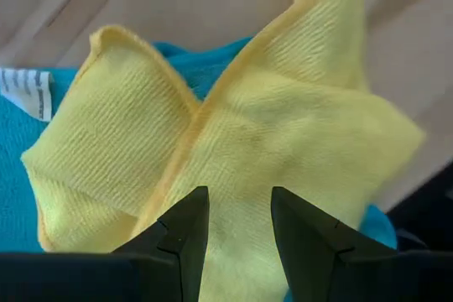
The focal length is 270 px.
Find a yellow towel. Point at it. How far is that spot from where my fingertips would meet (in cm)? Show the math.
Where the fingertips would meet: at (243, 200), depth: about 11.0 cm
Yellow towel: at (225, 126), depth: about 11.6 cm
Ahead = object depth - fingertip depth = 11.6 - 11.0 = 0.6 cm
Right of the fingertips: about -0.7 cm
Down from the fingertips: about -3.1 cm
Total distance = sqrt(ahead^2 + right^2 + down^2) = sqrt(0.6^2 + (-0.7)^2 + (-3.1)^2) = 3.2 cm
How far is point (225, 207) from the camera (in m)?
0.123
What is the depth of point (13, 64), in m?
0.125
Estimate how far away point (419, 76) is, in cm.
16.3
